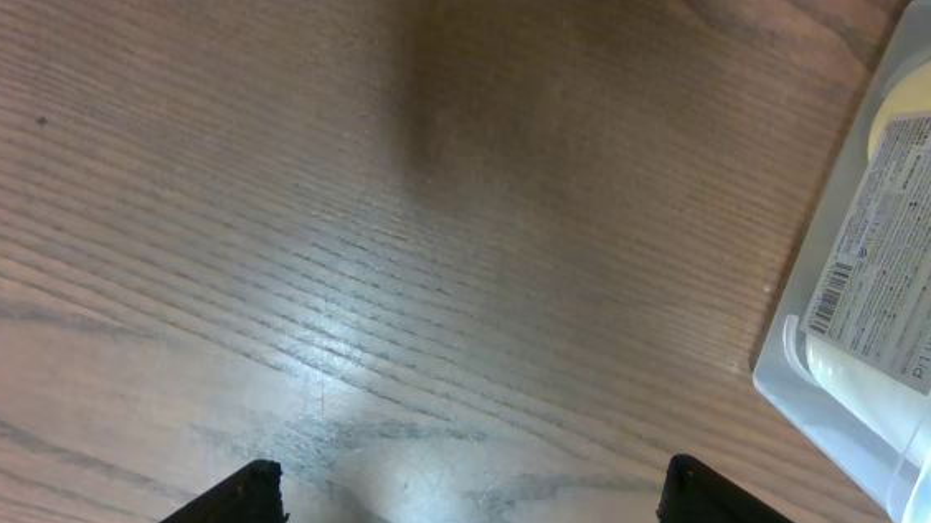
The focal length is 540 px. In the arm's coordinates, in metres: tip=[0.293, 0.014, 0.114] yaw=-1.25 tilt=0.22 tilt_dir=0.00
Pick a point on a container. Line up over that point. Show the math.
Container: pixel (910, 466)
Where the gripper would land: (438, 305)
Gap right in the image ≈ 0.128 m
Gap up in the image ≈ -0.024 m
Image right, in the arm's axes = (cos(yaw), sin(yaw)) = (cos(-1.25), sin(-1.25)) = (0.315, -0.949)
Image up, in the arm's axes = (-sin(yaw), cos(yaw)) = (0.949, 0.315)
Move = gap right × image right + gap up × image up = 0.128 × (0.315, -0.949) + (-0.024) × (0.949, 0.315) = (0.018, -0.129) m
Target = tip + move = (0.293, 0.014) + (0.018, -0.129) = (0.311, -0.115) m
Distance to move = √(0.018² + (-0.129)²) = 0.130 m
Already lined up (within 0.02 m)? 0.130 ≥ 0.02, so no
